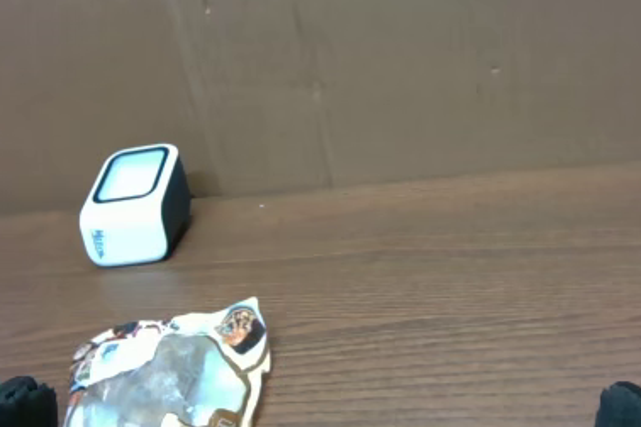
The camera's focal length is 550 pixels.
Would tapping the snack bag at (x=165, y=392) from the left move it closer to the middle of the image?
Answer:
yes
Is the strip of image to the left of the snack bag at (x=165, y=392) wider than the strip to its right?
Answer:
no
